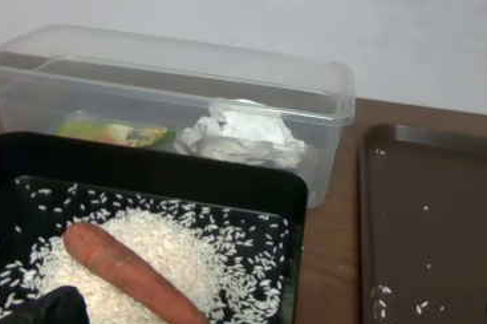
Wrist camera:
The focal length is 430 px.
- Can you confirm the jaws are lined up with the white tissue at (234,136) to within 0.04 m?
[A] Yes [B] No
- [B]
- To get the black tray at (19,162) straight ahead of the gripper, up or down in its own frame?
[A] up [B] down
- [B]
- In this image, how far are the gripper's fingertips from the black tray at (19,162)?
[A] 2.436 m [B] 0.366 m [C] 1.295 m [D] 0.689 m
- [B]
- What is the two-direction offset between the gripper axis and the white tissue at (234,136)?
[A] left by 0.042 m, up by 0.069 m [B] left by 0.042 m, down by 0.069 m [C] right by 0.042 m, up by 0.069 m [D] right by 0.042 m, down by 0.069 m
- [B]
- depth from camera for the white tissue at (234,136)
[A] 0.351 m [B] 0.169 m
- [A]
